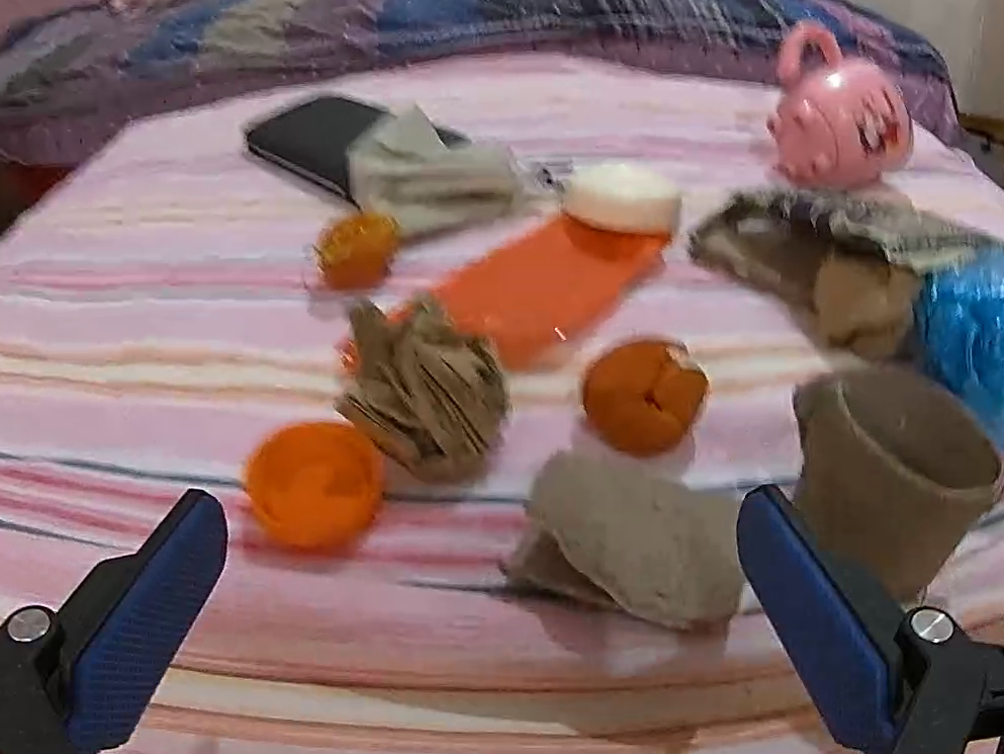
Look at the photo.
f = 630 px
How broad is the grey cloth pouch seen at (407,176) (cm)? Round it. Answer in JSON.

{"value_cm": 8}

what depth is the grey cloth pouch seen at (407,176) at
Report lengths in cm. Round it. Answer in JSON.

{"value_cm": 30}

